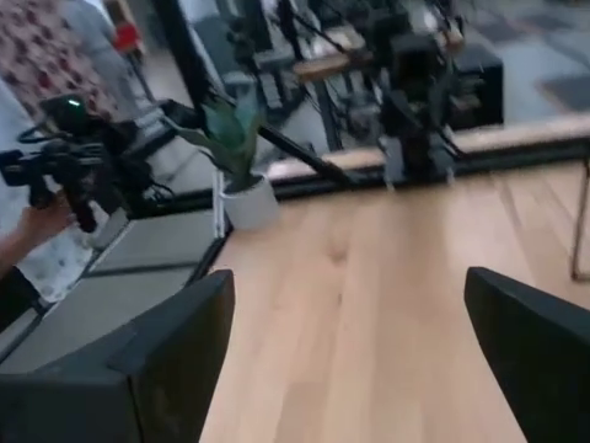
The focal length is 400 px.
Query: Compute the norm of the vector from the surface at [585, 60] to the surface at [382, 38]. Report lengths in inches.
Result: 132.8 inches
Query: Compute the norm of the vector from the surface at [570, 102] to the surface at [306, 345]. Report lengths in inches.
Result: 111.5 inches
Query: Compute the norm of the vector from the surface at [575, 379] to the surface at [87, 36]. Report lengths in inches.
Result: 147.2 inches
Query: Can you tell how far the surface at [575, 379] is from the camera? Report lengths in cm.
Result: 6.6 centimeters
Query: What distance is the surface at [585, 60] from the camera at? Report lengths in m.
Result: 2.945 meters
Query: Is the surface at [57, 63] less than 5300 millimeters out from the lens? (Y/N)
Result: Y
